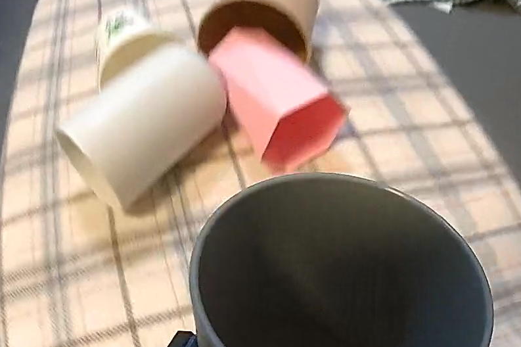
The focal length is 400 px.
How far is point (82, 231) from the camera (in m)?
0.238
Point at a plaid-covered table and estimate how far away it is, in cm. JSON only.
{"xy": [401, 150], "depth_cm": 30.1}
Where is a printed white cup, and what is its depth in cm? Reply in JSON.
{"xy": [122, 35], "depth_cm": 23.4}
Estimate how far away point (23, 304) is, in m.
0.208
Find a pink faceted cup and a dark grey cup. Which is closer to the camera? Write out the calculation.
Pink faceted cup: pixel (284, 106), depth ≈ 22.9 cm
Dark grey cup: pixel (336, 329), depth ≈ 14.9 cm
Comparison: 14.9 < 22.9
Closer to the camera: dark grey cup
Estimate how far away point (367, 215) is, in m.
0.117
